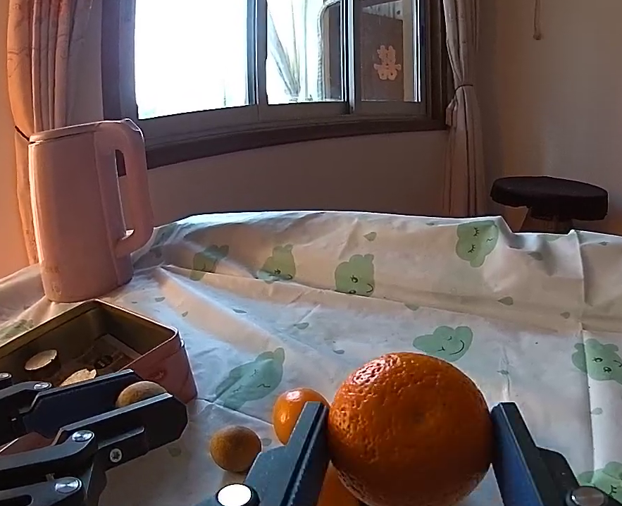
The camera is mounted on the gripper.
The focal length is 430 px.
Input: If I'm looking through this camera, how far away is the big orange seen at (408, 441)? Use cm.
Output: ~9.3 centimeters
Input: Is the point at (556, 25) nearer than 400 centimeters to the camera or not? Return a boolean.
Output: true
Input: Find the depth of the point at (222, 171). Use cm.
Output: ~145.2 centimeters
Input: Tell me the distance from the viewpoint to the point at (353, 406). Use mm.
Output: ~104 millimeters
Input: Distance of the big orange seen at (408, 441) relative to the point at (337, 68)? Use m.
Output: ~1.991 meters
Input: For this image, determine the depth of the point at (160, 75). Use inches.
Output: ~51.9 inches
